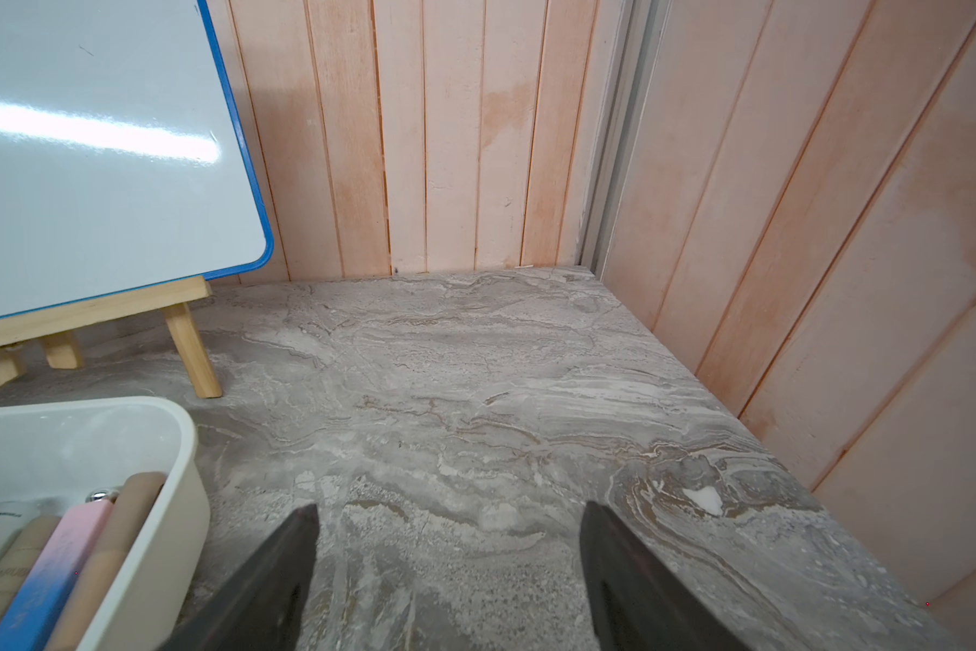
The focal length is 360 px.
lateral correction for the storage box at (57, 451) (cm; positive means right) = -23.4
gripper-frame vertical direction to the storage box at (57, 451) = down
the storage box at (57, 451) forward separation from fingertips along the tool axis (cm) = 9.2
